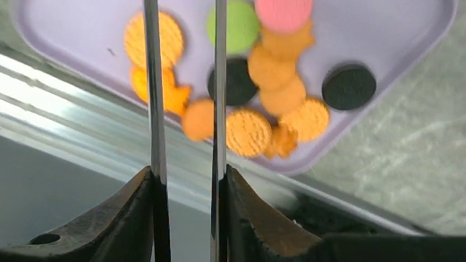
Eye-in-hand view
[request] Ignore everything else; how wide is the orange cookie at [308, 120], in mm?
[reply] 36 millimetres
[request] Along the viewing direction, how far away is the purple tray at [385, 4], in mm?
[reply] 281 millimetres
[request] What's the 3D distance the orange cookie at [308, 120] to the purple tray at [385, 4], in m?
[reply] 0.114 metres
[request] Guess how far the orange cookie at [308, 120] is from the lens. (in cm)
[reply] 32.9 centimetres
